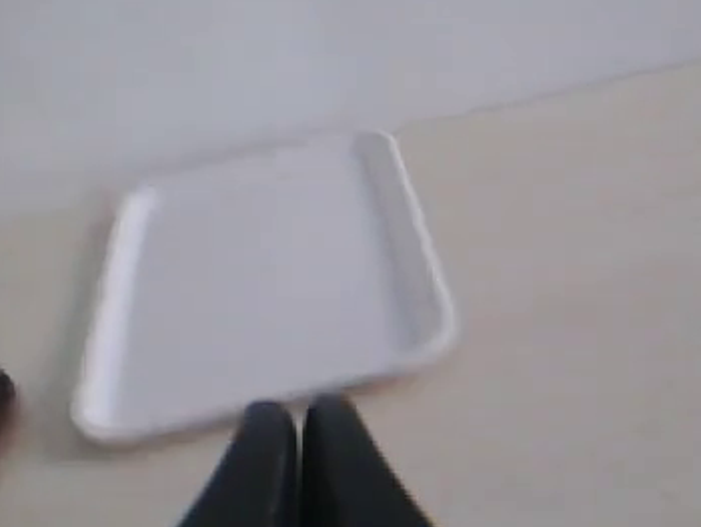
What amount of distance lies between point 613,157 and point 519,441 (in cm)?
23.9

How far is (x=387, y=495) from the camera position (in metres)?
0.094

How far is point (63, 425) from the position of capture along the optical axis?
1.644 feet

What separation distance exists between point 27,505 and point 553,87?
430 mm

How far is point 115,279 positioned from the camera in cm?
59.2

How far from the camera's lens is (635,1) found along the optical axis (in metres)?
0.645

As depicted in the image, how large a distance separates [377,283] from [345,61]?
19.5cm

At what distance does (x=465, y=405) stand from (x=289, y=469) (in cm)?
35.2

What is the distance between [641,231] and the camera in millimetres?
523

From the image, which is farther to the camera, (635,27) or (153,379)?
(635,27)

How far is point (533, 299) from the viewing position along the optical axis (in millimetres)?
495

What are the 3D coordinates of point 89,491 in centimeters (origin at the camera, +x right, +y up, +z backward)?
(-12.0, -10.4, -45.6)

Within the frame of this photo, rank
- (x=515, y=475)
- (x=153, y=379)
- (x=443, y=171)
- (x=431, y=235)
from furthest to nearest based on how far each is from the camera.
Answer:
(x=443, y=171) > (x=431, y=235) > (x=153, y=379) > (x=515, y=475)

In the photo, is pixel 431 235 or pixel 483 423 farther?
pixel 431 235

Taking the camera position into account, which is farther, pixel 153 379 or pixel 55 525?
pixel 153 379

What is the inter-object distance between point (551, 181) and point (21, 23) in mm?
357

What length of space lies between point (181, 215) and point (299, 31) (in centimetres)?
14.7

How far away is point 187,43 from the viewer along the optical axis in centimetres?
65.0

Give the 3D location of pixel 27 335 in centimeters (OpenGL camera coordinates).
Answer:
(-19.2, -4.3, -58.3)

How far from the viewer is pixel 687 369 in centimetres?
42.8

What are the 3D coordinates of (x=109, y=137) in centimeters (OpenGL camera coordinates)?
(-17.0, 8.9, -68.6)

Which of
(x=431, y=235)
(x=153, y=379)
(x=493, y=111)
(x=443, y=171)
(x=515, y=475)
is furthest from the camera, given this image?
(x=493, y=111)

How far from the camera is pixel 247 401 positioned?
47.7 cm
